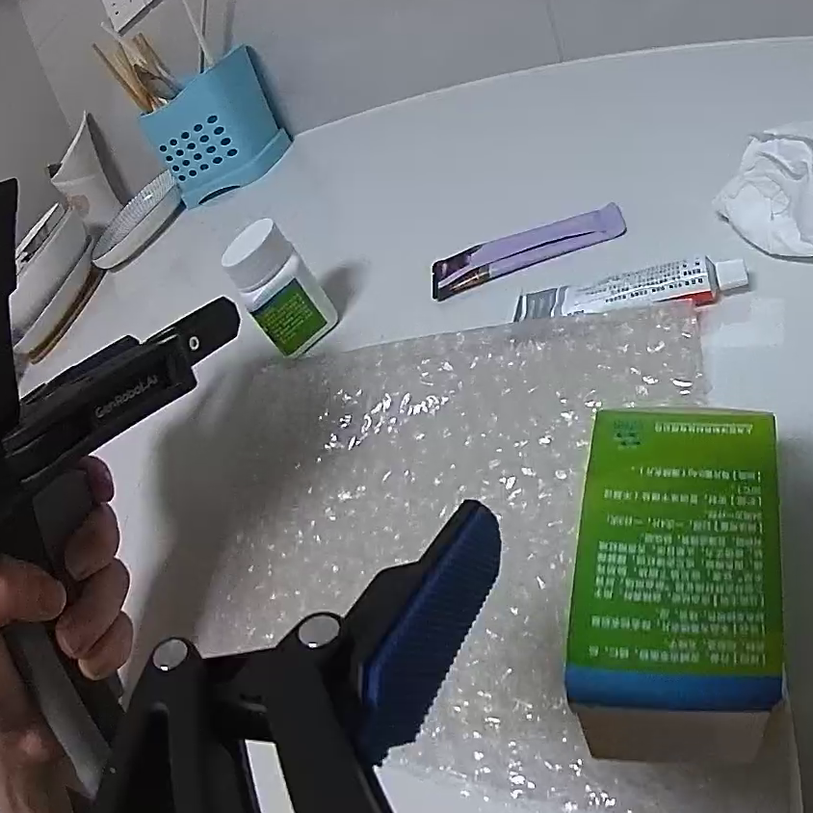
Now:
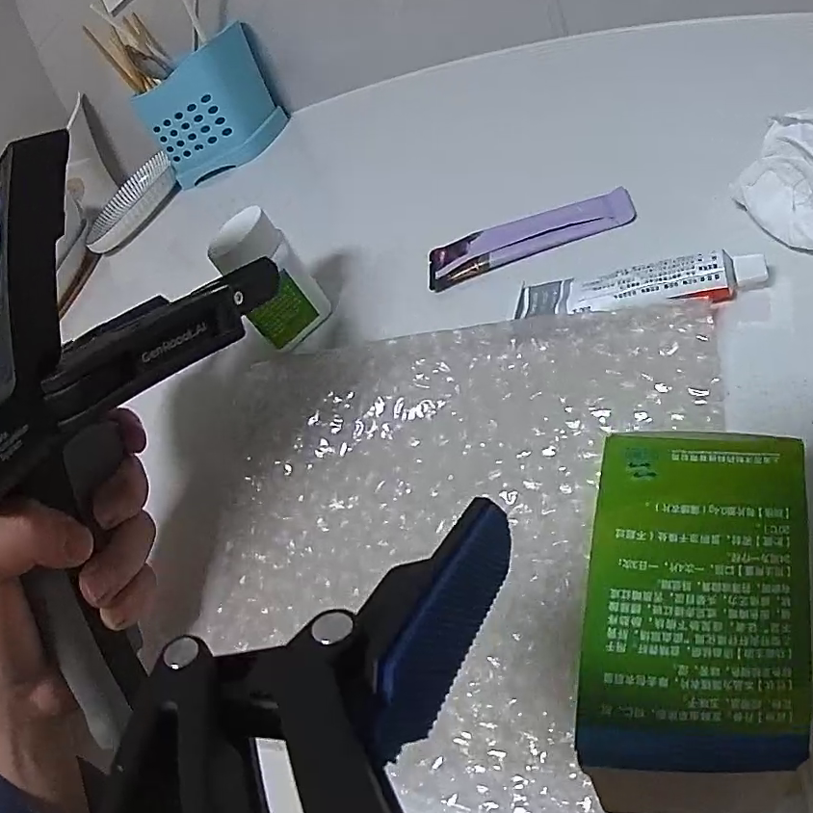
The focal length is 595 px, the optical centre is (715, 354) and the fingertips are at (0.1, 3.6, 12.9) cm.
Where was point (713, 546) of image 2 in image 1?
[691, 505]
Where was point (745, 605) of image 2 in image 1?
[720, 556]
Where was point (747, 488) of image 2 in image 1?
[722, 454]
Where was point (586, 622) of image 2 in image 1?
[576, 576]
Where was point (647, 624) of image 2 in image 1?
[632, 573]
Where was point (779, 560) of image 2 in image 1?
[752, 517]
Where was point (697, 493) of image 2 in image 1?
[678, 459]
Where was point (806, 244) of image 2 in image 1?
[784, 250]
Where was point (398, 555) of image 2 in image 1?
[399, 544]
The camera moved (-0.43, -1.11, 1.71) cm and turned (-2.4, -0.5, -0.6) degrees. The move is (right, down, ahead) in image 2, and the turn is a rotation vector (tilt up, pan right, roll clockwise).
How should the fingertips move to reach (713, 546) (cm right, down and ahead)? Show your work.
Match in image 1: (691, 505)
Lens distortion: small
Without the rotation = (691, 505) rotated by (2.4, 0.5, 0.6) degrees = (695, 478)
Disparity in y = 478 − 546 = -68 px
Pixels from centre = 478 − 354 = 124 px
Depth = (focal length × move down − pixels from centre × move ahead) ÷ disparity = (595 × (-1.11) − 124 × 1.71) ÷ (-68) = (-660.45 − 212.04) ÷ (-68) = -872.49 ÷ (-68) = 12.8 cm
Right of the camera ≈ 0.0 cm
Down from the camera ≈ 4.3 cm
Offset = (right, down, depth) − fingertips = (0.0, 4.3, 12.8) − (0.1, 3.6, 12.9) = (-0.1, 0.7, -0.1) cm
Between the fingers? yes
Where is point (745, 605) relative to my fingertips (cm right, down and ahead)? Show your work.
Match in image 1: (720, 556)
Lens distortion: too large to triangulate
Depth by eye ≈ 11.4 cm
Right of the camera ≈ 0.6 cm
Down from the camera ≈ 5.1 cm
Offset = (right, down, depth) − fingertips = (0.6, 5.1, 11.4) − (0.1, 3.6, 12.9) = (0.5, 1.5, -1.5) cm
Between the fingers? maybe
